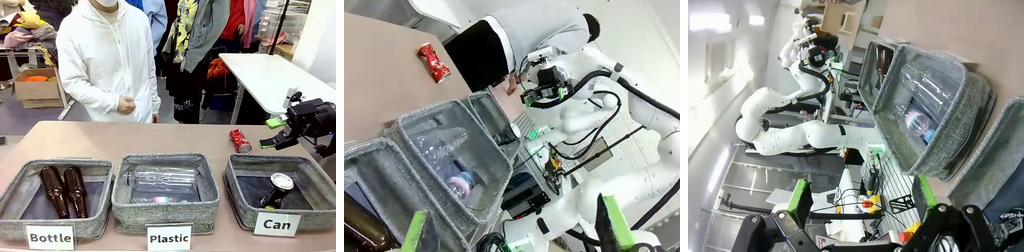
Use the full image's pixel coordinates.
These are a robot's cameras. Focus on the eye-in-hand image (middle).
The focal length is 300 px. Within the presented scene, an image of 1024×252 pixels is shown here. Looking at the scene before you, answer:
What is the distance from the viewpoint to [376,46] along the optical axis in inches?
26.08

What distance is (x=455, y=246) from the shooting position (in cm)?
41.4

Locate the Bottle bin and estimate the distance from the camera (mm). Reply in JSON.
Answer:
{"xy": [379, 174], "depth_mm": 403}

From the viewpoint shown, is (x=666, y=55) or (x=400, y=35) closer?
(x=400, y=35)

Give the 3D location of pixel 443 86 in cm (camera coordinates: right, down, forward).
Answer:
(-21.5, -12.6, 91.5)

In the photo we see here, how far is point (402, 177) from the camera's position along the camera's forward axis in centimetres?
40.7

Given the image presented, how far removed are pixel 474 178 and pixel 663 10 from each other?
265.2 centimetres

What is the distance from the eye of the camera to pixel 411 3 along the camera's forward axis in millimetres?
1177

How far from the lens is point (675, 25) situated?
245.3 cm

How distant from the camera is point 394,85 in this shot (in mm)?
652

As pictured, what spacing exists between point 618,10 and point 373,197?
3034mm

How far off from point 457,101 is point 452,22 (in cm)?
105.0

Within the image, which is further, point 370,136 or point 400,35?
point 400,35

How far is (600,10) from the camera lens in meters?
2.851

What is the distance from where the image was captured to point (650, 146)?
304.3 cm

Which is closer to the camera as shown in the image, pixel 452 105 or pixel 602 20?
pixel 452 105

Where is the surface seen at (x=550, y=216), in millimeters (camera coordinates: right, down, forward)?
(127, 298, 945)

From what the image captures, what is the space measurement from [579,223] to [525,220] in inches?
7.33
